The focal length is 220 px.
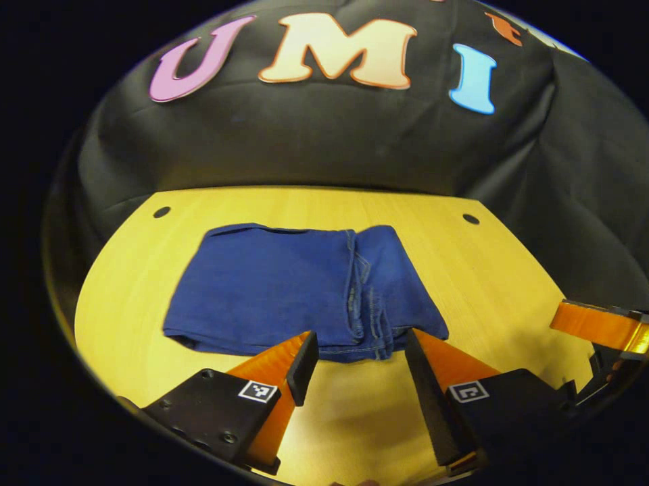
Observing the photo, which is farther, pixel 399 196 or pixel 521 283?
pixel 399 196

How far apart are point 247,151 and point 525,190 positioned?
0.831 meters

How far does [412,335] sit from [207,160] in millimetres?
601

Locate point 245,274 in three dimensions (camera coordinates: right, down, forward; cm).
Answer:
(-11.5, 4.9, 29.2)

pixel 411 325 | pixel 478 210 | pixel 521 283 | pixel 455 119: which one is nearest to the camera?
pixel 411 325

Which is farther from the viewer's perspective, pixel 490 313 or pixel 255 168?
pixel 255 168

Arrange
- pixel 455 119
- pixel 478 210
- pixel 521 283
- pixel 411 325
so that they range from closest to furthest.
pixel 411 325 → pixel 521 283 → pixel 455 119 → pixel 478 210

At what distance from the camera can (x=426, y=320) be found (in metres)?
0.213

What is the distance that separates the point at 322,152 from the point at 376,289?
15.30 inches

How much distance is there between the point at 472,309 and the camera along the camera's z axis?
255mm

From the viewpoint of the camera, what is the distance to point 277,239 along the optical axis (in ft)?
1.144

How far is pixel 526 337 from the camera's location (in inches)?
7.57

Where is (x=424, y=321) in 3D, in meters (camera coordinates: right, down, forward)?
(0.112, 0.104, 0.213)

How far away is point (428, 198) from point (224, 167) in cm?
57.5

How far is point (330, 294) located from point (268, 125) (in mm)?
433

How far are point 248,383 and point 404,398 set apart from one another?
0.615 ft

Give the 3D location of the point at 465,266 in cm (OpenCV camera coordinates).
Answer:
(25.9, 4.9, 33.7)

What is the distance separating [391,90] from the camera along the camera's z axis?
0.360m

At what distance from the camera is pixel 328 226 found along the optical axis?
42.5cm

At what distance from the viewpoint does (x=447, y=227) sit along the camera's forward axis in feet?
1.466

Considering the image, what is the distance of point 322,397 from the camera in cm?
16.6

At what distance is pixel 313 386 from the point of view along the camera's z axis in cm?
17.7

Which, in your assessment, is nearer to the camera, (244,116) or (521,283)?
(521,283)
